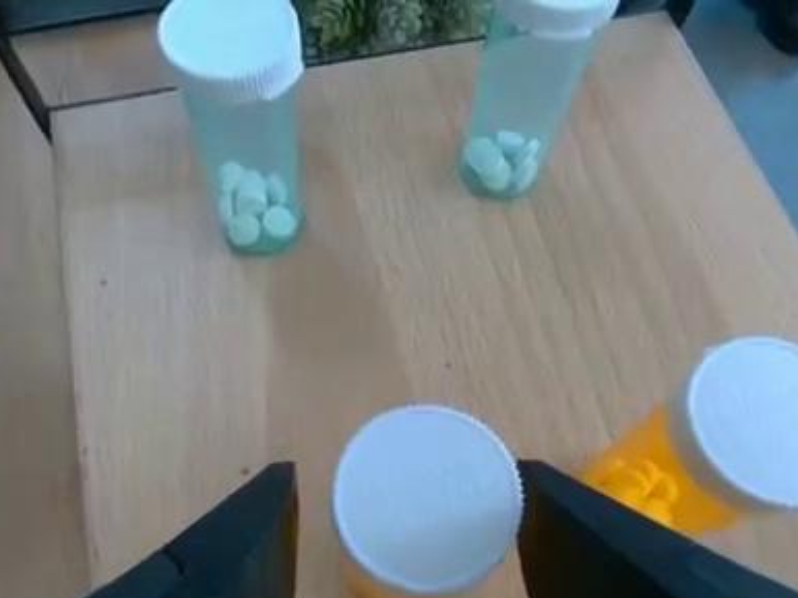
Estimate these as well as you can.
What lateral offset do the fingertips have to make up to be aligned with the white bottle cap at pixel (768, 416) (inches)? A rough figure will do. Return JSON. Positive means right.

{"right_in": 2}

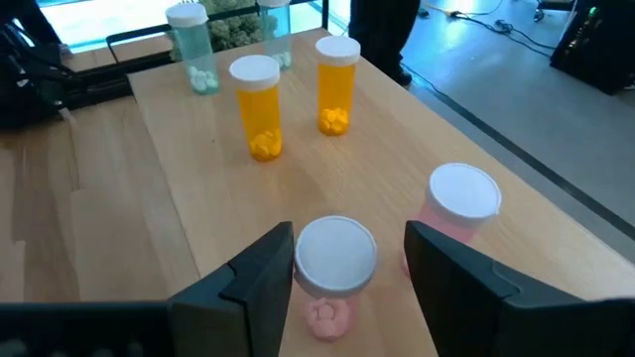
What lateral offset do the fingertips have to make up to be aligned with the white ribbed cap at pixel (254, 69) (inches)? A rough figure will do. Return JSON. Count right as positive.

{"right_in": -2}

